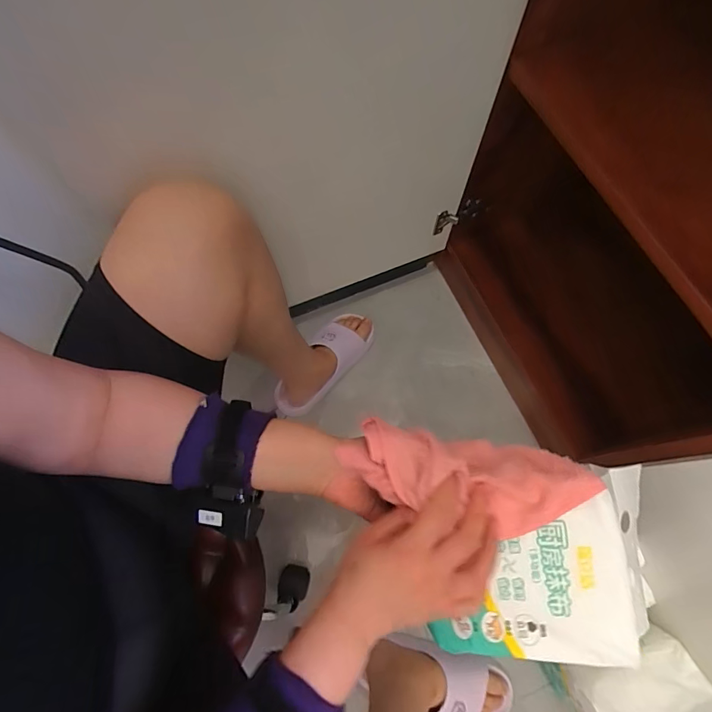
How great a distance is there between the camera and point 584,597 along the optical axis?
333 mm

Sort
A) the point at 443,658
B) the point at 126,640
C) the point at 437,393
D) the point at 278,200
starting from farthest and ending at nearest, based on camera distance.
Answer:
the point at 437,393
the point at 443,658
the point at 278,200
the point at 126,640

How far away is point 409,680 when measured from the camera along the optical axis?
552mm

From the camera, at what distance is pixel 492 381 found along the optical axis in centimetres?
82.0

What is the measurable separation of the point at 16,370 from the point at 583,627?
46.6 cm

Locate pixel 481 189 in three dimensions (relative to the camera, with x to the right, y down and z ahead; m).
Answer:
(0.214, -0.284, 0.696)

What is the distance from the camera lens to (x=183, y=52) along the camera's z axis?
0.27 metres

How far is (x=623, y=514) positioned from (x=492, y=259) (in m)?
0.56

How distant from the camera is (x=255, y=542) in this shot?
0.56 metres

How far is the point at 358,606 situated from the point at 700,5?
748 millimetres

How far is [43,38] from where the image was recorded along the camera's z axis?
0.943 feet

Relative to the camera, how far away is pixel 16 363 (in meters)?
0.28

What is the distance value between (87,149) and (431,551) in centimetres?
48.1

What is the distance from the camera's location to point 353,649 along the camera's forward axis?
0.31 metres

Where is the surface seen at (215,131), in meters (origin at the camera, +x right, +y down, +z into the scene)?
(-0.133, -0.214, 0.388)

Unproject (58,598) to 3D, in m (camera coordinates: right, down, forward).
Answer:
(-0.252, 0.206, 0.346)

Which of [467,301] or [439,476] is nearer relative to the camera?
[439,476]

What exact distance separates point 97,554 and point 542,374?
82.0cm

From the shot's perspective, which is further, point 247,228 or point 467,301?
point 467,301

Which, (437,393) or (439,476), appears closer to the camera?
(439,476)

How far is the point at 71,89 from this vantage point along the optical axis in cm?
33.0

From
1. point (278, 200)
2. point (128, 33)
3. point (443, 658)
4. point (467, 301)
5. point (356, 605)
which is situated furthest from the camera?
point (467, 301)

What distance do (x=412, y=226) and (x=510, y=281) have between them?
0.26 meters
